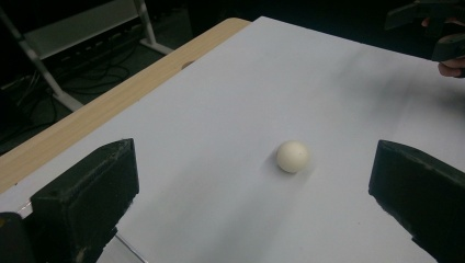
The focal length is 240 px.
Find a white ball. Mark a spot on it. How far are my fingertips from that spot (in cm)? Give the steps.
Where the fingertips would meet: at (252, 147), depth ≈ 11.4 cm
White ball: at (293, 155), depth ≈ 28.7 cm
Forward = object depth − fingertip depth = 28.7 − 11.4 = 17.3 cm
Right of the fingertips ≈ 6.3 cm
Down from the fingertips ≈ 2.1 cm
Distance = √(forward² + right² + down²) = √(17.3² + 6.3² + 2.1²) = 18.5 cm
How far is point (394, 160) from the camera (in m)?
0.074
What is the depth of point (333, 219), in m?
0.270
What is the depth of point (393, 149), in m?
0.075
